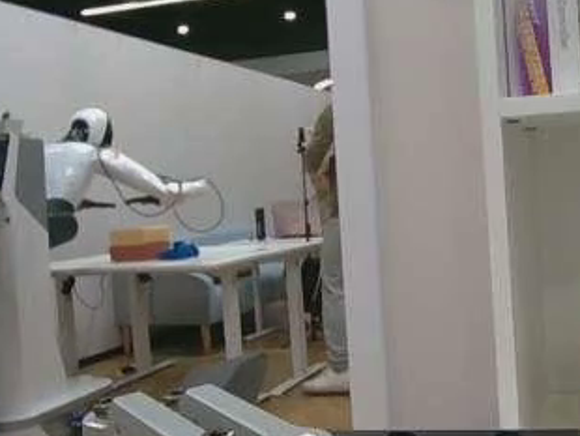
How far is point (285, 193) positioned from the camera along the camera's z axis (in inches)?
290.75

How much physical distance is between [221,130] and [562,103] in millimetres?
6063

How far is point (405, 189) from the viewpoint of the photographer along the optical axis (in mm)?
959

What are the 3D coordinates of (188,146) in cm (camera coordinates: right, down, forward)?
(-80.7, -58.3, 614.2)

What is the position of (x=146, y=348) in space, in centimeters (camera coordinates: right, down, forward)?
(-79.7, 74.2, 437.5)

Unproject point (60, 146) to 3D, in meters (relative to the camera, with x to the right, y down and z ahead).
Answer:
(-0.931, -0.297, 3.193)

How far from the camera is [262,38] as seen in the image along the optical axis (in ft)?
24.638

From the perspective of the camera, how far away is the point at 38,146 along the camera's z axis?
2874 millimetres

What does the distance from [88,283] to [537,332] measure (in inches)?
171.81

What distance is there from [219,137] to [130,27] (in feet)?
6.670

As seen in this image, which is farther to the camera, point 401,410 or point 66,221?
point 66,221

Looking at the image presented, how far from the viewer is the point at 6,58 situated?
4.659 m

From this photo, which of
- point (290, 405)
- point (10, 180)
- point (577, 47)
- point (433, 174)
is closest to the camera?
point (577, 47)

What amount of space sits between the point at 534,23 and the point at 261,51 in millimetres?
7035

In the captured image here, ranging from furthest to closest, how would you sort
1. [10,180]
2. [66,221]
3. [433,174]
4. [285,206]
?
[285,206], [66,221], [10,180], [433,174]

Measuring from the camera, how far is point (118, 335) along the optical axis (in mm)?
5097

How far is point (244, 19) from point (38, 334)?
17.494 ft

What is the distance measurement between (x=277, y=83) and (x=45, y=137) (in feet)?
10.135

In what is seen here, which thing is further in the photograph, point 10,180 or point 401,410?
point 10,180

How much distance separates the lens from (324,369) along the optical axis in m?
4.209

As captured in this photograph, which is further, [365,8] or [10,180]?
[10,180]

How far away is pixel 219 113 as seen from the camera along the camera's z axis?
6.598 meters

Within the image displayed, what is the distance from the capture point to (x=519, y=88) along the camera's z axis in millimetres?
705
